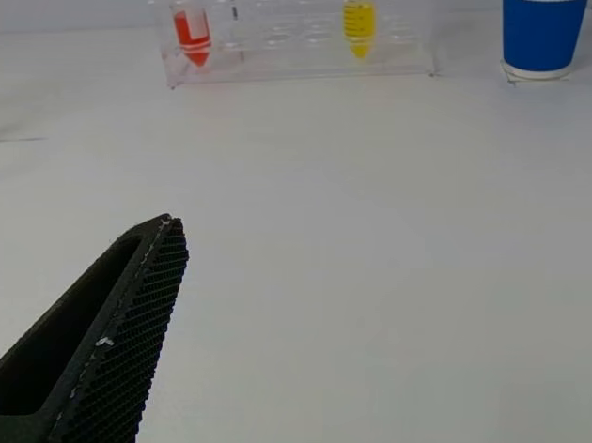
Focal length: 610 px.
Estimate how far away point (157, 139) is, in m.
0.46
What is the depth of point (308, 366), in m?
0.28
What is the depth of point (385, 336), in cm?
29.4
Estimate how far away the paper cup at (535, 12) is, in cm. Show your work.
Real span ≈ 6.3 cm
Edges: (503, 12), (584, 12)
Span in pixels = 584 − 503 = 81 px
Distance = focal length × real span ÷ span in pixels = 610 × 6.3 ÷ 81 = 47.4 cm
